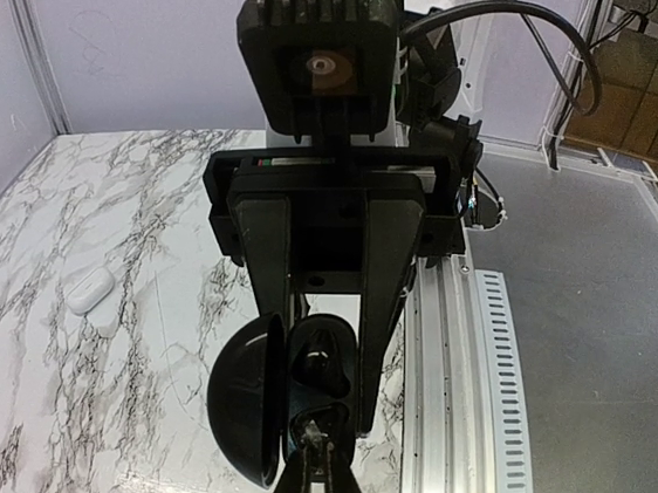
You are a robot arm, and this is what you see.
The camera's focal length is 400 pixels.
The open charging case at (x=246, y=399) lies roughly 2.6 centimetres from the fingertips.
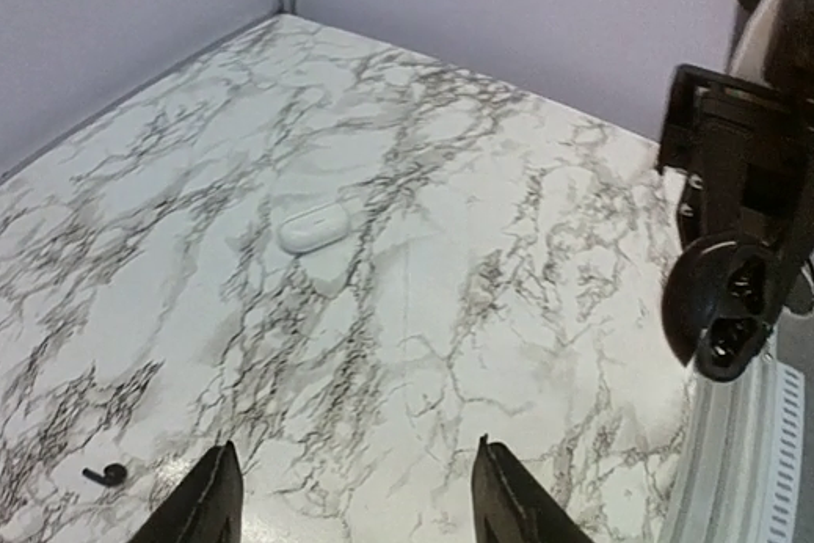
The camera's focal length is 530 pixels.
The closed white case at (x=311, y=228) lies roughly 37.0 centimetres from the fingertips.
